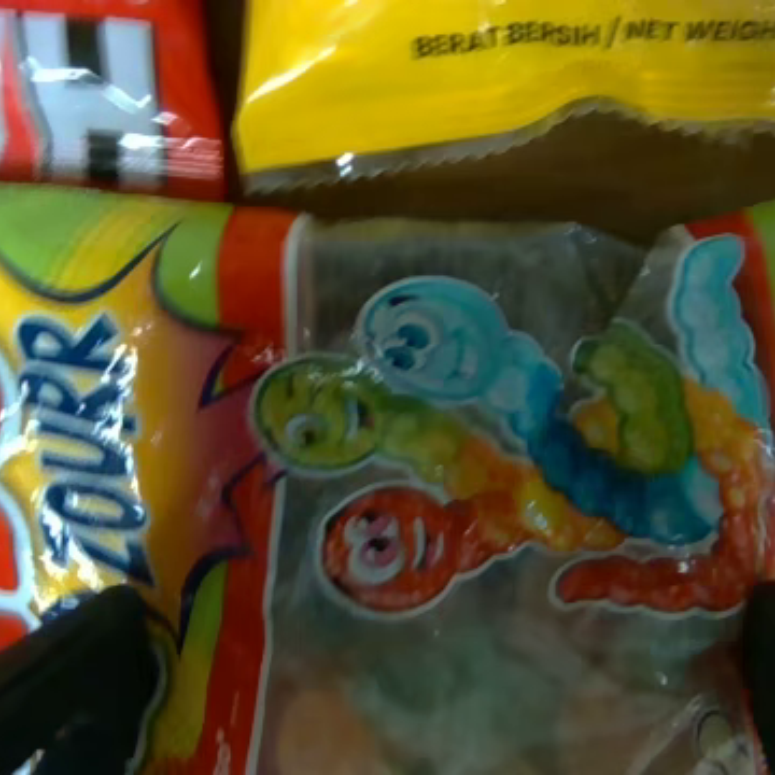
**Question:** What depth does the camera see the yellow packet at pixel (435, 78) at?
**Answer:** 9.0cm.

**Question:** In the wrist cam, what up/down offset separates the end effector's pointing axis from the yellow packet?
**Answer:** Up 7.0cm.

